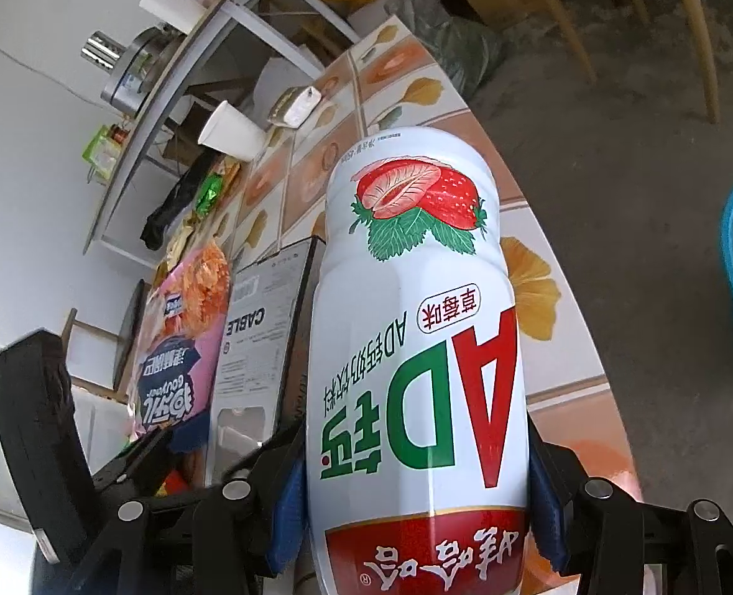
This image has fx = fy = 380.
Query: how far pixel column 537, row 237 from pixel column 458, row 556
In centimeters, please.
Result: 13.7
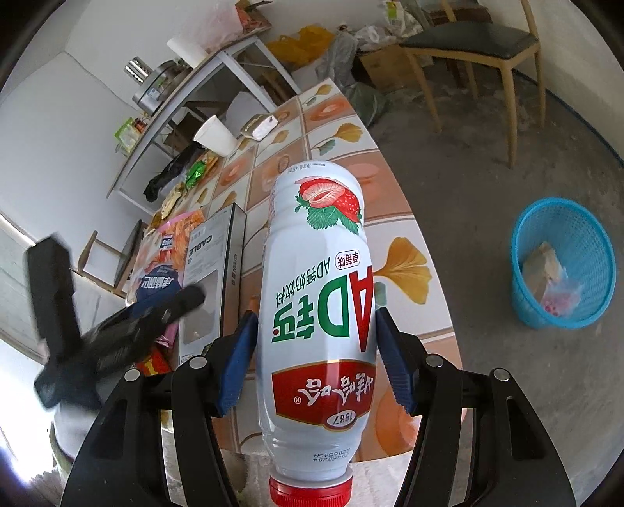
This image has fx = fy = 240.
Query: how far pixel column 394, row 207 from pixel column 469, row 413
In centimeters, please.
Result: 52.2
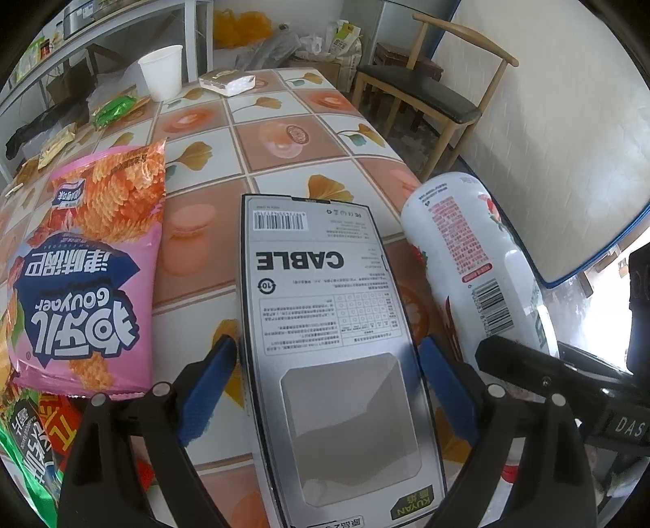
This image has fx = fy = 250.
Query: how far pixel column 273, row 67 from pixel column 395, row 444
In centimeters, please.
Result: 136.7
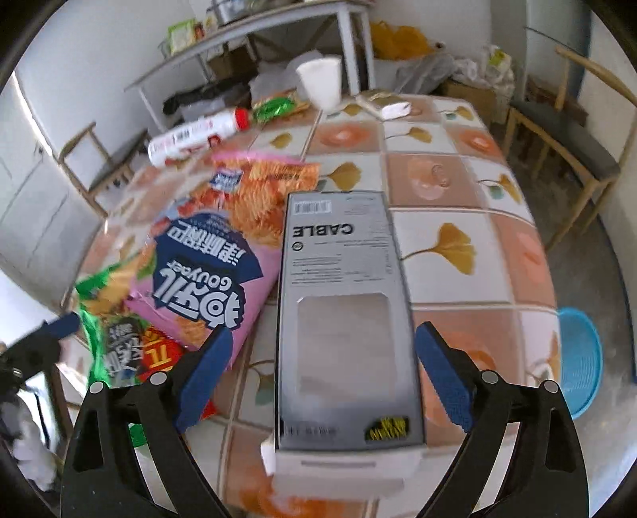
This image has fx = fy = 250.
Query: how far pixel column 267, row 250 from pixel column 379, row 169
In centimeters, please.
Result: 12.5
